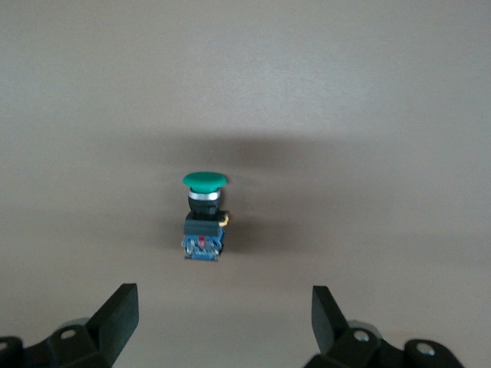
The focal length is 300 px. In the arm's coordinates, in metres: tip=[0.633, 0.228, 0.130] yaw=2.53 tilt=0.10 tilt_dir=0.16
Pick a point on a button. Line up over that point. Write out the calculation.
Button: pixel (204, 218)
Going straight down, the gripper lands at: (244, 221)
Error right in the image ≈ -0.035 m
Error up in the image ≈ 0.011 m
Image right, in the arm's axes = (cos(yaw), sin(yaw)) = (cos(2.53), sin(2.53)) = (-0.819, 0.574)
Image up, in the arm's axes = (-sin(yaw), cos(yaw)) = (-0.574, -0.819)
Move = error right × image right + error up × image up = -0.035 × (-0.819, 0.574) + 0.011 × (-0.574, -0.819) = (0.022, -0.029) m
Target = tip + move = (0.633, 0.228) + (0.022, -0.029) = (0.655, 0.199) m
Length of the move = √(0.022² + (-0.029)²) = 0.036 m
Lined up to begin with (within 0.02 m)? 0.036 ≥ 0.02, so no
